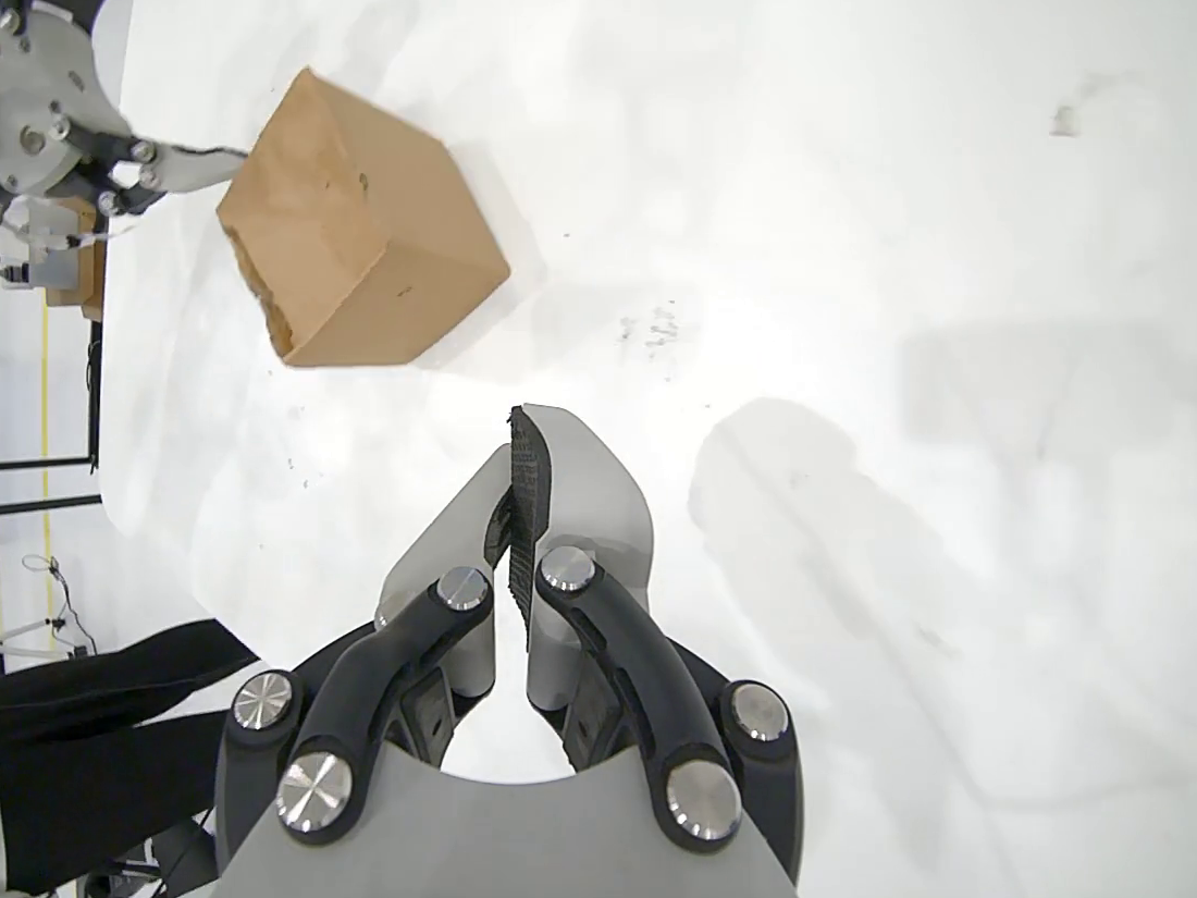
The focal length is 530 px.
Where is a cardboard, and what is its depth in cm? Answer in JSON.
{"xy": [360, 237], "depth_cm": 19.1}
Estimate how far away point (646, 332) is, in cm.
21.2
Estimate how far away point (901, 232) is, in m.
0.161
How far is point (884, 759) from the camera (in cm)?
17.1
